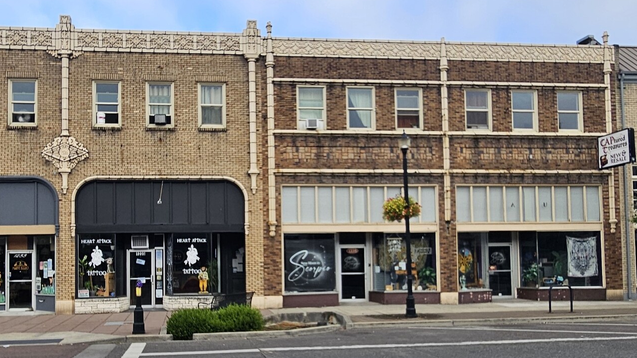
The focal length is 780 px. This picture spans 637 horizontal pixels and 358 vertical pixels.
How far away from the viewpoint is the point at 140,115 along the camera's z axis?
2496cm

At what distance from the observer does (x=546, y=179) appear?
28.0 meters

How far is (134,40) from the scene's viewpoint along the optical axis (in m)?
25.0

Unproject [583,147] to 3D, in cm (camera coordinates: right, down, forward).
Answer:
(927, -113, 2833)

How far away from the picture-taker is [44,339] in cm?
1752

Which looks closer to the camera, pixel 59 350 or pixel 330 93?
pixel 59 350

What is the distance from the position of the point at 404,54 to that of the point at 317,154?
463cm

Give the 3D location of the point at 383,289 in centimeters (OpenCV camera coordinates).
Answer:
(216, 372, 2657)

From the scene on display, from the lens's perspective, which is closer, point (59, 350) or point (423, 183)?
point (59, 350)

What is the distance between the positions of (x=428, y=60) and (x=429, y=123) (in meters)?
2.17

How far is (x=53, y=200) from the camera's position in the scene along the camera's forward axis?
24.1 m

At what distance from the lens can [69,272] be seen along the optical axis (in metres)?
24.0

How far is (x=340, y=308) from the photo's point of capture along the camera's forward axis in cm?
2435

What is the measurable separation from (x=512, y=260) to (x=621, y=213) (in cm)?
421

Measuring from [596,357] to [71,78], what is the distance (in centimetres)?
1783

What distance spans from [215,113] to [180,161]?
2.08 m

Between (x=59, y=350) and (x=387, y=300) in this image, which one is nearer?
(x=59, y=350)

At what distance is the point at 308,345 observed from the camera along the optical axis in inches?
619

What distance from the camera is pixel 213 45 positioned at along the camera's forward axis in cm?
2567

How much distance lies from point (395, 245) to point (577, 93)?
8.59 metres

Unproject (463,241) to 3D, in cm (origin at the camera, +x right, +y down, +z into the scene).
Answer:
(504, 217, 2770)
